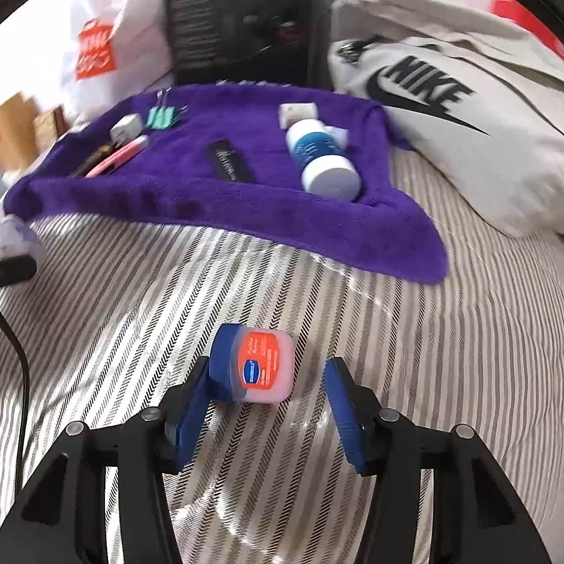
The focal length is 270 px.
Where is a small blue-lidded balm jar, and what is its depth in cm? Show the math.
Pixel: (251, 363)
Opposite edges: (209, 362), (293, 364)
Apparent size = √((293 − 209)² + (364 − 362)²) = 84 px
Real size ≈ 3.6 cm
Depth = focal length × real size / apparent size = 270 × 3.6 / 84 = 11.6 cm
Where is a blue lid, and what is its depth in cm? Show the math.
Pixel: (220, 357)
Opposite edges: (219, 401), (228, 323)
Apparent size = √((228 − 219)² + (401 − 323)²) = 79 px
Real size ≈ 3.4 cm
Depth = focal length × real size / apparent size = 270 × 3.4 / 79 = 11.6 cm
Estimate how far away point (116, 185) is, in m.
0.149
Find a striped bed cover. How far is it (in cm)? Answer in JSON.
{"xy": [106, 349], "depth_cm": 12.9}
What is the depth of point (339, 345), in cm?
13.1
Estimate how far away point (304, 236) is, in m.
0.147
